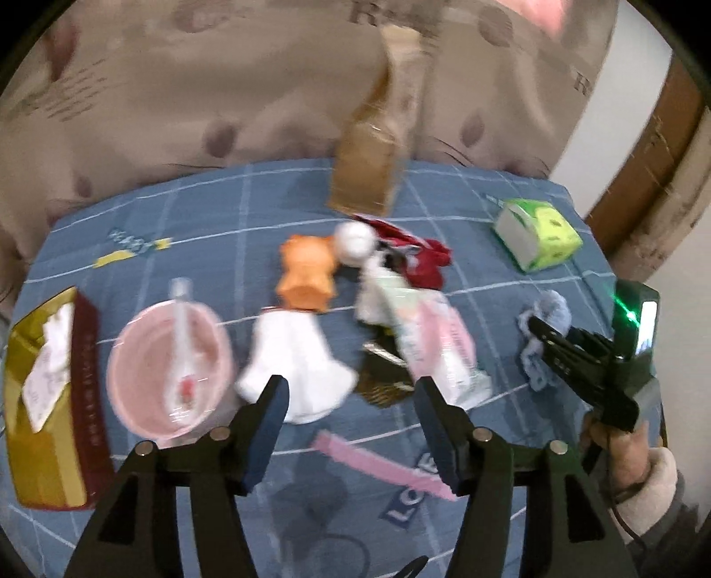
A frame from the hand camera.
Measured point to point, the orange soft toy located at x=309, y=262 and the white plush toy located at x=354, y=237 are 1.8 inches apart.
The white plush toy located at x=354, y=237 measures 1.5 inches across.
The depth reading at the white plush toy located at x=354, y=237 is 9.3 inches.
